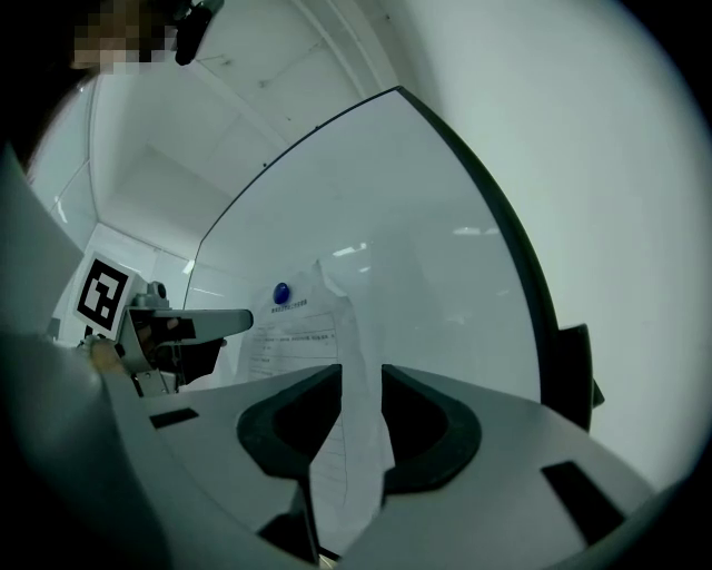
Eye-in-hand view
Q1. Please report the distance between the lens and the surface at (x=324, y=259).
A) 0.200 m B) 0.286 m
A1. A)

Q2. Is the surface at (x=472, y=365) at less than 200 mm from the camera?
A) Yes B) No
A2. A)

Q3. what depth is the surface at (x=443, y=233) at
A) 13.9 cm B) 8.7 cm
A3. A)

